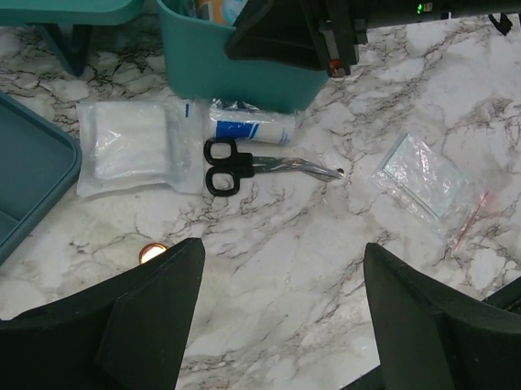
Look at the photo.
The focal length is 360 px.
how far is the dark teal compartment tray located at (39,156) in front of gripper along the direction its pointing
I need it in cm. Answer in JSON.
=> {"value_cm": 15.2}
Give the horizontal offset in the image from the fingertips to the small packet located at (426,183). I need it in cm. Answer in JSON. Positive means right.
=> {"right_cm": 16.0}
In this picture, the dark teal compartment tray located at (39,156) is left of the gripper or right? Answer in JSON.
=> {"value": "left"}
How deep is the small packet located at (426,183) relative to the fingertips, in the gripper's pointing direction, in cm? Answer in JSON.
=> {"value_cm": 20.9}
